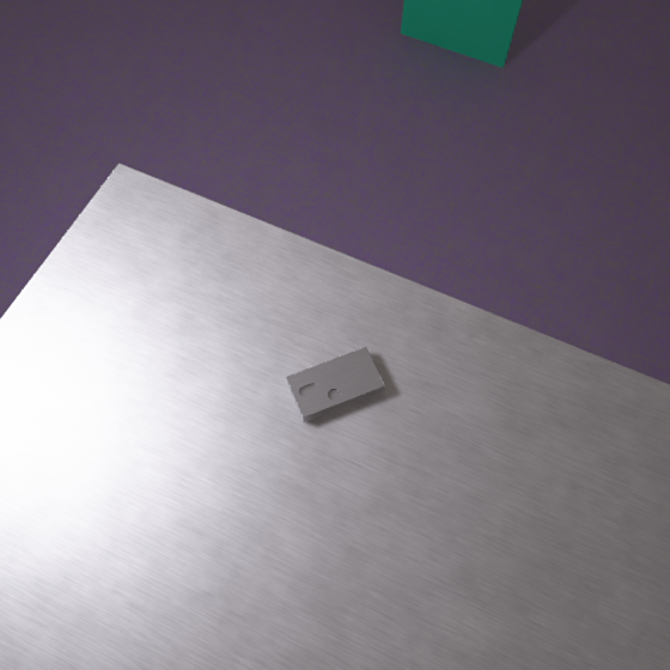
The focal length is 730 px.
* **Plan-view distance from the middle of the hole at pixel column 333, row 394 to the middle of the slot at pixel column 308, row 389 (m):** 0.03
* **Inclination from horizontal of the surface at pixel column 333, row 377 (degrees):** 0
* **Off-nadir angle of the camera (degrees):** 26
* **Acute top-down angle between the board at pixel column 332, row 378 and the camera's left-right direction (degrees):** 23
